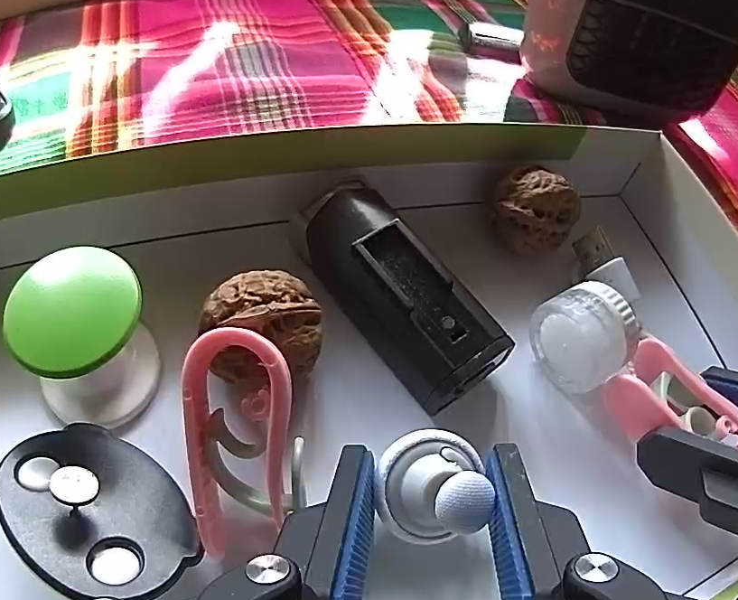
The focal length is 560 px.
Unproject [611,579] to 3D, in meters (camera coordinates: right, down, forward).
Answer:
(0.036, 0.042, 0.070)

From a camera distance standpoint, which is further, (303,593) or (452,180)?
(452,180)

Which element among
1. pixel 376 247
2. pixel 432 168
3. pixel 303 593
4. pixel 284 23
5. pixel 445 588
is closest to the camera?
pixel 303 593

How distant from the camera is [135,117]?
19.2 cm

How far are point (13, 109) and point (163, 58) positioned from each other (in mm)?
72

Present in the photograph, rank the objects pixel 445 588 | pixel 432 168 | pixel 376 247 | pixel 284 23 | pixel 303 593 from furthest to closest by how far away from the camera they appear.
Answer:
pixel 284 23 → pixel 432 168 → pixel 376 247 → pixel 445 588 → pixel 303 593

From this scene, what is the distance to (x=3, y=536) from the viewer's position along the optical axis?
10.3 cm

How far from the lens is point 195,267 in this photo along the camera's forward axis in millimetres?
156

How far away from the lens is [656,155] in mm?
185

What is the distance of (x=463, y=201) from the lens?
0.608 ft

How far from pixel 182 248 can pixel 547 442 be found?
4.64 inches

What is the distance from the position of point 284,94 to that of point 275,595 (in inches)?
7.34

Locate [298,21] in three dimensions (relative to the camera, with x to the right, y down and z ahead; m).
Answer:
(-0.038, -0.141, 0.257)

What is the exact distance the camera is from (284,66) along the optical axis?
0.746 ft

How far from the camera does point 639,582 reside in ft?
0.23

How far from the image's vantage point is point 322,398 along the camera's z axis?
140 millimetres

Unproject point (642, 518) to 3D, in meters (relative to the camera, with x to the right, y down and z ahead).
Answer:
(0.074, 0.060, 0.131)

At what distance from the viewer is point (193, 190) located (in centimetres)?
14.9

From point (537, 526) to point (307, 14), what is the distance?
26.6 cm

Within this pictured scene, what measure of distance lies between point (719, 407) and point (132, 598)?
147mm

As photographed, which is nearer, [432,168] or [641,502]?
[641,502]

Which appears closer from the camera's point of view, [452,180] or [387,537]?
[387,537]

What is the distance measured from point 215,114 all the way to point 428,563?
0.17 metres
